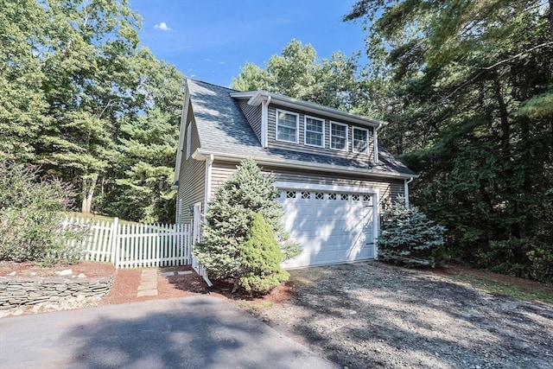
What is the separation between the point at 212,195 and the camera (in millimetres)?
6594

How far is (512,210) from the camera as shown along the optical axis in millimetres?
8547

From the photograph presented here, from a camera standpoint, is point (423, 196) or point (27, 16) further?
point (27, 16)

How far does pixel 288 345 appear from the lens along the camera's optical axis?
3.35 meters

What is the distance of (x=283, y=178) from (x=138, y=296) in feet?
14.3

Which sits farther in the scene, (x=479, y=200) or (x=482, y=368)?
(x=479, y=200)

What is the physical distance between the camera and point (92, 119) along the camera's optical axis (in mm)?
17812

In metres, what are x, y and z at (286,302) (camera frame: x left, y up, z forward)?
(-0.18, -2.11, 4.93)

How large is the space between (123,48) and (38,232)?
63.2ft

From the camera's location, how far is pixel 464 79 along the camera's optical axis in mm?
9266

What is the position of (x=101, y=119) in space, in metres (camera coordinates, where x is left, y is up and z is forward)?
(12.16, 4.51, 19.20)

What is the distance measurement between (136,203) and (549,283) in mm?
19884

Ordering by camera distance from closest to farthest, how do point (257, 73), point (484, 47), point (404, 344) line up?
point (404, 344), point (484, 47), point (257, 73)

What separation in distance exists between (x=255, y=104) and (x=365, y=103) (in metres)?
13.6

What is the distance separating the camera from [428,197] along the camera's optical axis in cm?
1082

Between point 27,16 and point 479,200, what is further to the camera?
point 27,16

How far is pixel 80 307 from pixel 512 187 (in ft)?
38.2

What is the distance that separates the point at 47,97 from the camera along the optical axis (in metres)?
17.0

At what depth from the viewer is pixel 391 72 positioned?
9.98 m

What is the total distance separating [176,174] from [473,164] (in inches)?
491

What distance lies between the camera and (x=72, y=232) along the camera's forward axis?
647 centimetres

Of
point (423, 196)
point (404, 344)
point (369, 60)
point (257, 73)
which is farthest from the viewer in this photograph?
point (257, 73)

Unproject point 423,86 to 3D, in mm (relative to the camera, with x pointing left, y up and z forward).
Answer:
(-5621, 3725, 10539)
